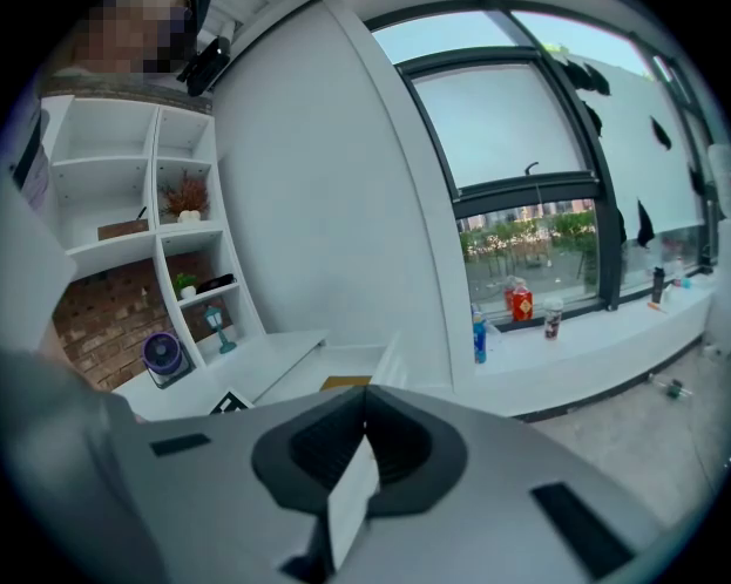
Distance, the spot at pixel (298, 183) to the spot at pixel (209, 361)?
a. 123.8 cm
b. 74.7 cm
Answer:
b
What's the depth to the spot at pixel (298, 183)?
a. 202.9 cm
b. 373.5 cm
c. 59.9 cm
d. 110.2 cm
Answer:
c
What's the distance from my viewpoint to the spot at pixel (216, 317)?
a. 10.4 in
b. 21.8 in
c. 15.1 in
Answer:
b
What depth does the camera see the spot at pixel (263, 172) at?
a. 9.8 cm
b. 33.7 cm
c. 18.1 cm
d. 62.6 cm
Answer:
d
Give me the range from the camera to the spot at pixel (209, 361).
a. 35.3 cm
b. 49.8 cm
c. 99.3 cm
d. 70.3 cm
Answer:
b
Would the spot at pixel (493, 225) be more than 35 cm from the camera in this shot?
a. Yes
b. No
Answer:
a
